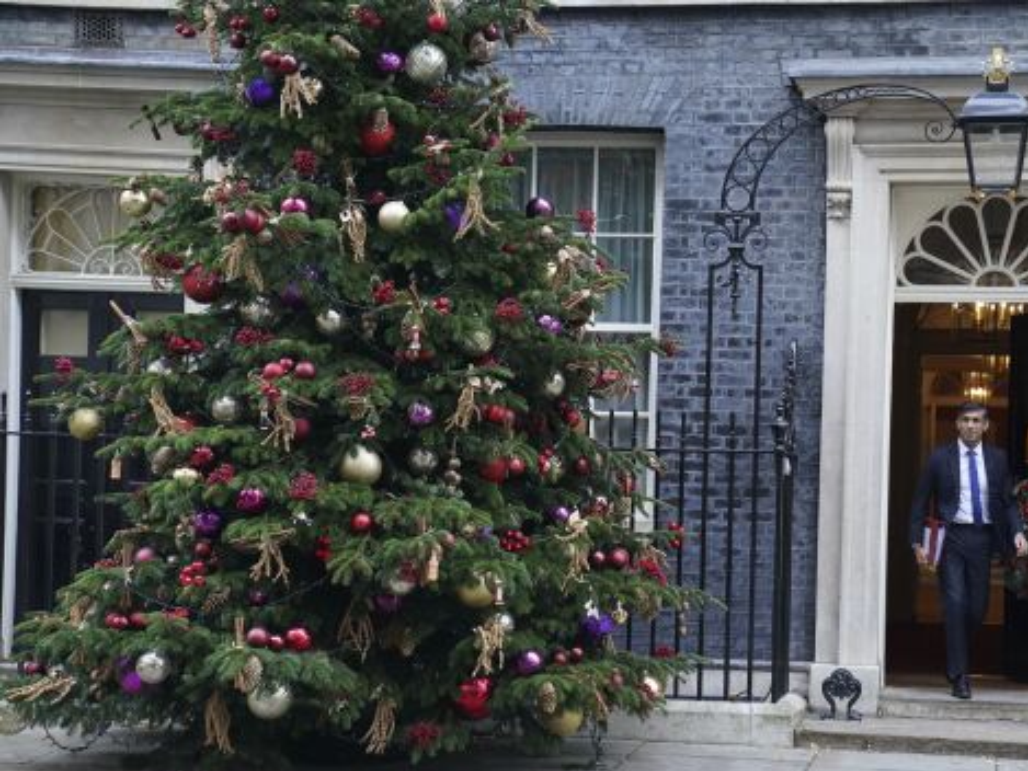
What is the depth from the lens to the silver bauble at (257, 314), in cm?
850.8
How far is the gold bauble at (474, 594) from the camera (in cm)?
809.4
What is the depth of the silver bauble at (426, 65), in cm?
854.7
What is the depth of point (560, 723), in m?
8.52
